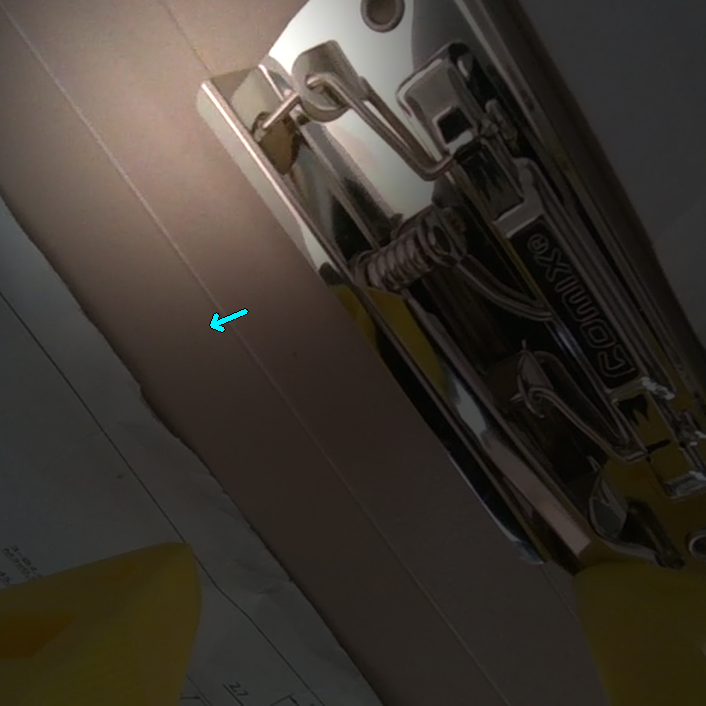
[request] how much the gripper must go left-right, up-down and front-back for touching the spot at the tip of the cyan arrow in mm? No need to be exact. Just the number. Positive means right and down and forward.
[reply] [-29, -36, 16]
